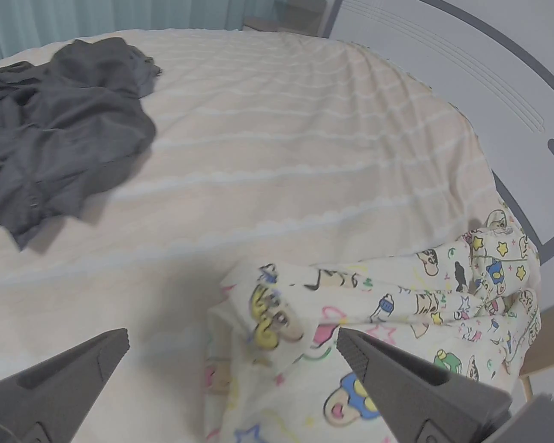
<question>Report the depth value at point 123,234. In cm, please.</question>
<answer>Point 123,234 sits about 16.9 centimetres away.</answer>
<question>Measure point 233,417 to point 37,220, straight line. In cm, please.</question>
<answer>About 22.8 centimetres apart.</answer>
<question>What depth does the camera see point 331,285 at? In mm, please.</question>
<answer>Maybe 182 millimetres.</answer>
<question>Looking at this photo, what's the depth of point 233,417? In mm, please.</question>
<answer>119 millimetres from the camera.</answer>
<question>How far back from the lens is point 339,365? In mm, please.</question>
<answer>Somewhere near 149 millimetres.</answer>
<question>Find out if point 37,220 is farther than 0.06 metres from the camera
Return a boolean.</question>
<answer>True</answer>
